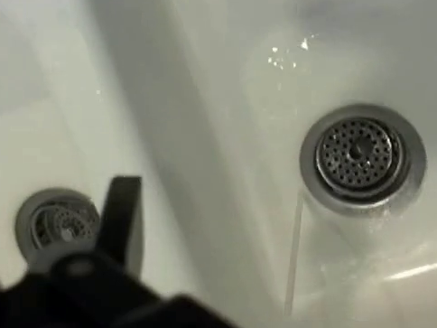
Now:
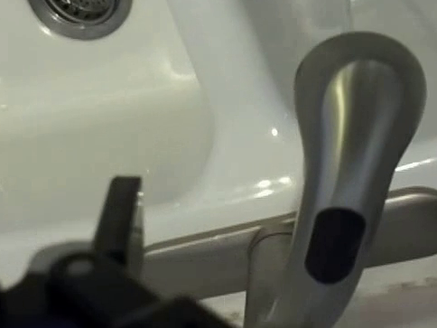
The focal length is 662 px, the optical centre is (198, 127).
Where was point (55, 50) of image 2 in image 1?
hidden
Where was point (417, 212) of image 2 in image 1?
out of view
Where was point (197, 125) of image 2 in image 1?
out of view
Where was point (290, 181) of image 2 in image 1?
out of view
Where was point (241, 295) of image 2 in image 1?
out of view
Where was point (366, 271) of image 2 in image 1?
out of view
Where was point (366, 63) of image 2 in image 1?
out of view
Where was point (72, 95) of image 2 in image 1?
out of view
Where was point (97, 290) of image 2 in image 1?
on the gripper
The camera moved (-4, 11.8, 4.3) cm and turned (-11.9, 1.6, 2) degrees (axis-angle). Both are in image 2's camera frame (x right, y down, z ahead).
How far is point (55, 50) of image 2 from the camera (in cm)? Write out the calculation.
In image 1: hidden, so can't triangulate
Depth: about 71.7 cm
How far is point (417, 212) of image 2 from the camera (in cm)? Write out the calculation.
In image 1: out of view, so can't triangulate
Depth: about 48.2 cm
